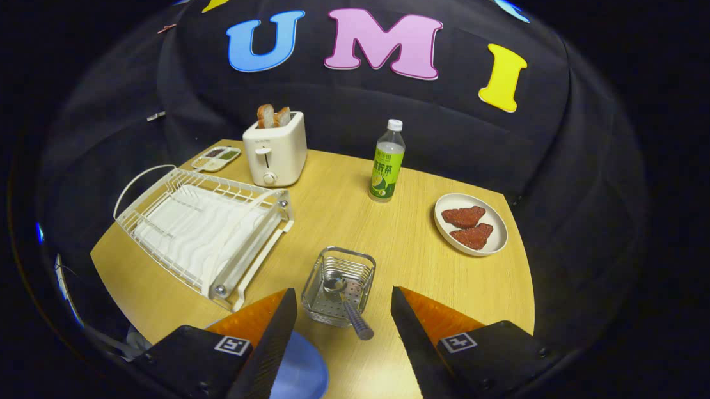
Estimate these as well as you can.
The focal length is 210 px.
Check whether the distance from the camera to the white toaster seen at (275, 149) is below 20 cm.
No
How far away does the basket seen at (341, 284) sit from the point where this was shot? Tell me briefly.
Roughly 30.1 cm from the viewpoint.
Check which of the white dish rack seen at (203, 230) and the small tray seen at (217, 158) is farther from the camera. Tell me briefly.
That's the small tray.
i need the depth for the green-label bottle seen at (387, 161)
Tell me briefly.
I'd say 43.0 cm.
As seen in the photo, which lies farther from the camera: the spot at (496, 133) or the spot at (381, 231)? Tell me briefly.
I think the spot at (496, 133).
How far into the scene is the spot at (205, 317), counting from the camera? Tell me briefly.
Roughly 22.0 cm.
